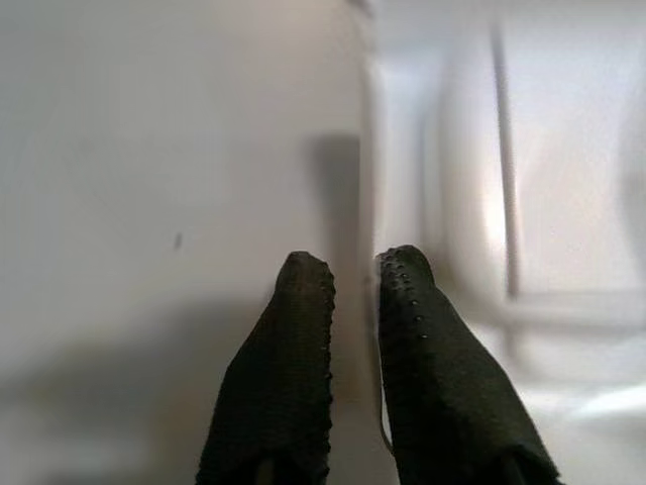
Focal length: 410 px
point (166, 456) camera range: 4 inches
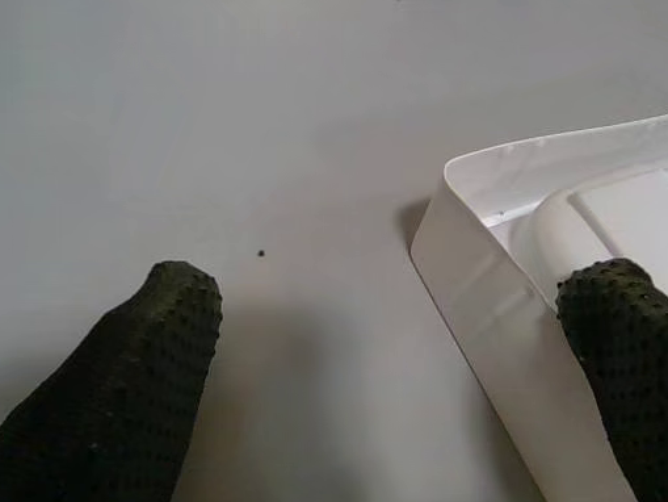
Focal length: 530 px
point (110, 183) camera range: 5 inches
